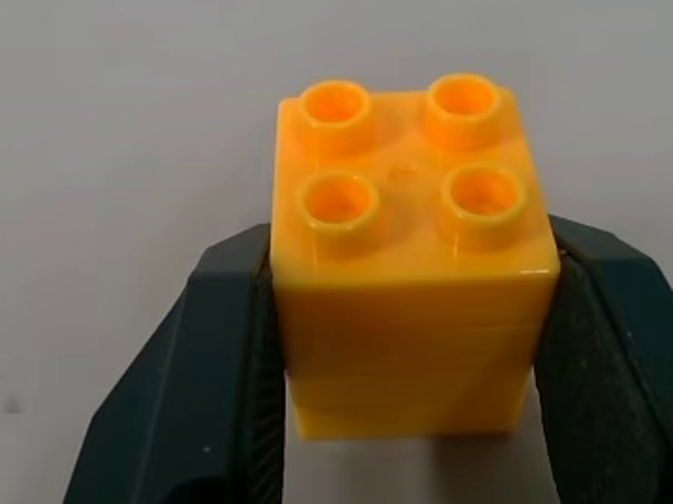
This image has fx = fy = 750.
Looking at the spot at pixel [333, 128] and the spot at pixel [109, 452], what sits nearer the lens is the spot at pixel [109, 452].
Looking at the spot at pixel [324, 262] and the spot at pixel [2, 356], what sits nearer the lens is the spot at pixel [324, 262].
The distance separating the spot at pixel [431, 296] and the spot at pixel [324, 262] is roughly 1.2 cm.
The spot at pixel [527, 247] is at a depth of 7.9 cm.
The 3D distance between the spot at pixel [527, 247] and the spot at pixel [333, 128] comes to 2.6 cm.
